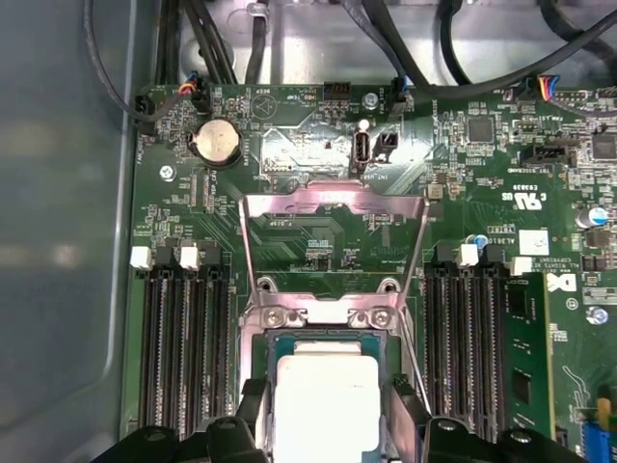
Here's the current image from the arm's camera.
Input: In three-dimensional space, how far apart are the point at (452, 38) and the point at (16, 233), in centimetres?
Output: 21.0
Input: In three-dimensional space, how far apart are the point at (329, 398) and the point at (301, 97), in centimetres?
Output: 13.4
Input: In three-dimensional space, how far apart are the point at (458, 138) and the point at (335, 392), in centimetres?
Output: 12.6
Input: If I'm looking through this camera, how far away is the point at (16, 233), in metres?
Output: 0.111
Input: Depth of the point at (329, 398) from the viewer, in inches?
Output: 6.0
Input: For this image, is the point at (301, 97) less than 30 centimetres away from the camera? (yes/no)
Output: Yes.
